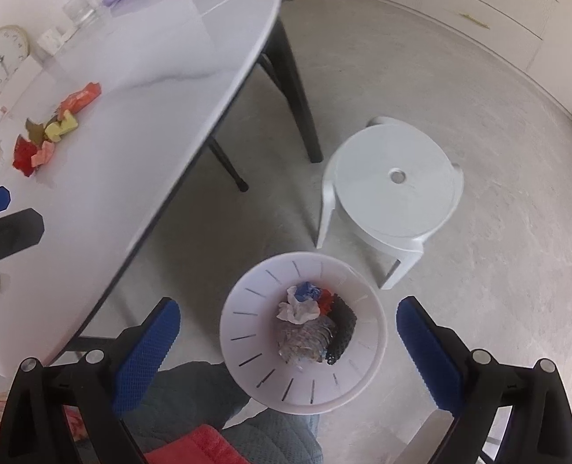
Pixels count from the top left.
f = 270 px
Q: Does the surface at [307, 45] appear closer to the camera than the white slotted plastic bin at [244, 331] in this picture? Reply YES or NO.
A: NO.
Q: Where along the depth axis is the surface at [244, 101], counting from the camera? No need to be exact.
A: 48 inches.
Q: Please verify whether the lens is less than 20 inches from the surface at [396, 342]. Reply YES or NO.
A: NO.
